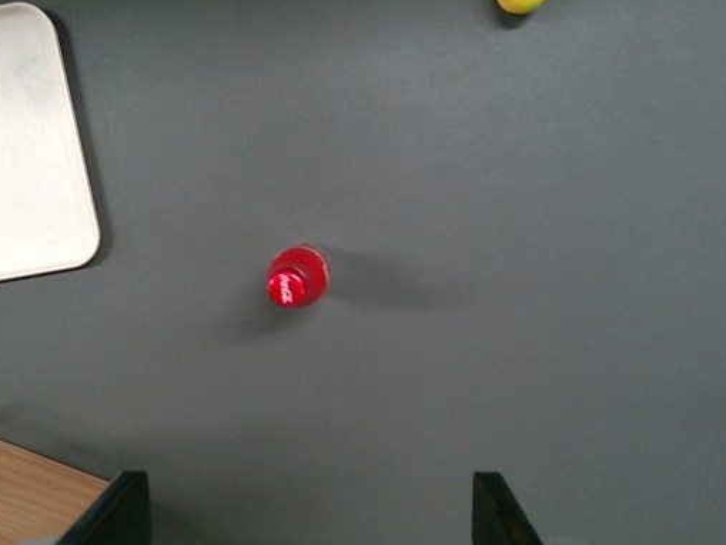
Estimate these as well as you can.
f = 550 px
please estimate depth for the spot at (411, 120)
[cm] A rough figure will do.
57
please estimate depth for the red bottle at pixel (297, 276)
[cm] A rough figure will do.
44
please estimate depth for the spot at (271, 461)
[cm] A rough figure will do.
60
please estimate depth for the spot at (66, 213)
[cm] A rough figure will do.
57
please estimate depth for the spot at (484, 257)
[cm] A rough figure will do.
58
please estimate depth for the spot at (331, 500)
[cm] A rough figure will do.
60
